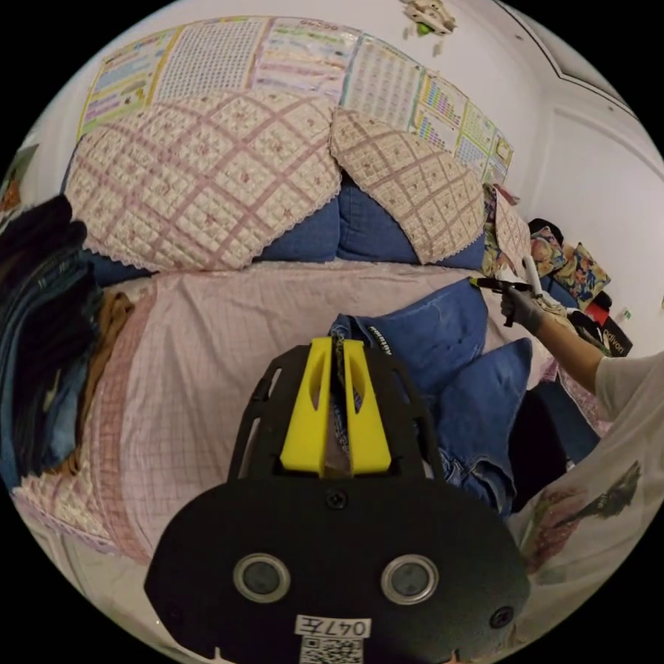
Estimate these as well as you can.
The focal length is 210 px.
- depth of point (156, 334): 54 centimetres
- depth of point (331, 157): 93 centimetres
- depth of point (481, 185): 148 centimetres
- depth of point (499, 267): 175 centimetres
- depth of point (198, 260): 81 centimetres
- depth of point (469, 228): 144 centimetres
